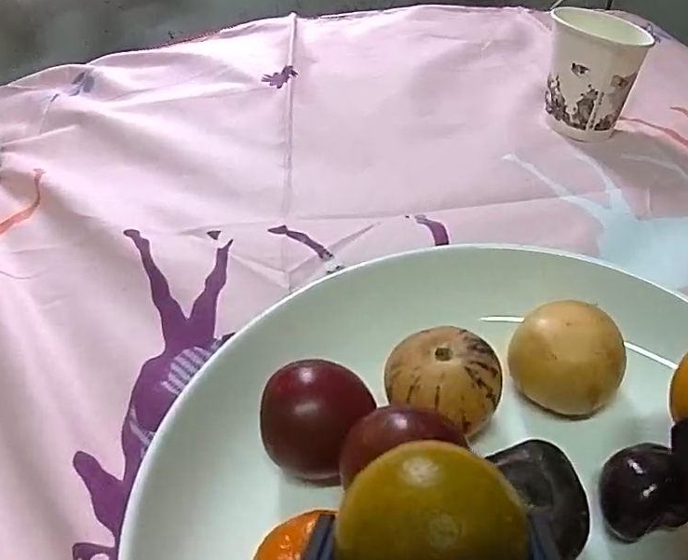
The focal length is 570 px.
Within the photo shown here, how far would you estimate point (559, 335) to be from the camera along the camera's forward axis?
19.8cm

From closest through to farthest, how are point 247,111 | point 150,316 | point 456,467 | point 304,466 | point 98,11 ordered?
1. point 456,467
2. point 304,466
3. point 150,316
4. point 247,111
5. point 98,11

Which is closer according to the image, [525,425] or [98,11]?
[525,425]

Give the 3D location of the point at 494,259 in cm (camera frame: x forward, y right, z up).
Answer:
(23.7, 6.3, 1.0)

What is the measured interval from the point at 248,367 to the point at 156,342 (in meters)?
0.075

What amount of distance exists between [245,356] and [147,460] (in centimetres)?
5.3

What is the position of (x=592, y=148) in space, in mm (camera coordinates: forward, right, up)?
(357, 164, 94)

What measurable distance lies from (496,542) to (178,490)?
0.391ft

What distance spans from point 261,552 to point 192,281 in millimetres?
167

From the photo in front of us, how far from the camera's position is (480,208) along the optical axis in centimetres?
31.6

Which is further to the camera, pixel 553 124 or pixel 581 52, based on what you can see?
pixel 553 124

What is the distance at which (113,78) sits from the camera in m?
0.506

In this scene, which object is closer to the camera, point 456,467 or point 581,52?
point 456,467

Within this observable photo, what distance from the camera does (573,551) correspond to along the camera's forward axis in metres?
0.150

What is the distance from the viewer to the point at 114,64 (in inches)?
21.19

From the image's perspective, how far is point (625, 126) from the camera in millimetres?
378

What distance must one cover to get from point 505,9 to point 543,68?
161 mm

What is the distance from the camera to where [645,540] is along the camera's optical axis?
164 mm

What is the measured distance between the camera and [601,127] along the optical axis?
0.365 meters

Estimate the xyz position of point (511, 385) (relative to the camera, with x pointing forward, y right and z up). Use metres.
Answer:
(0.218, 0.066, -0.041)

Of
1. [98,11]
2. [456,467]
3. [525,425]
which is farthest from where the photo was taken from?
[98,11]

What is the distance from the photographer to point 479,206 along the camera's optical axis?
317mm

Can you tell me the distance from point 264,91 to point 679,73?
0.372m
